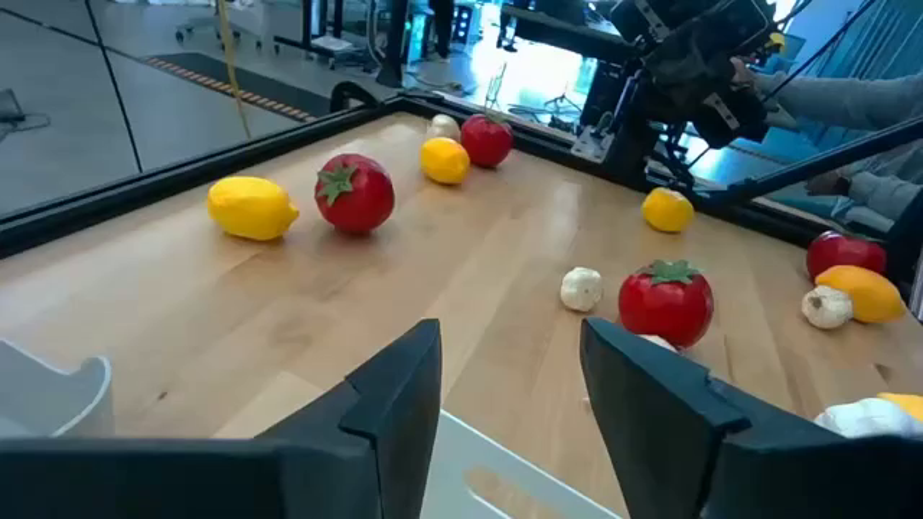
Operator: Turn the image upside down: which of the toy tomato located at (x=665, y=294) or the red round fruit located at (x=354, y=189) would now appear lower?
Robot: the red round fruit
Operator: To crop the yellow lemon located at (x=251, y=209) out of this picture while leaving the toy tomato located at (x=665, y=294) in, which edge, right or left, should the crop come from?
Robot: left
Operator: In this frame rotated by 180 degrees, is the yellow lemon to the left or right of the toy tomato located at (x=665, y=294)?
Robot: right
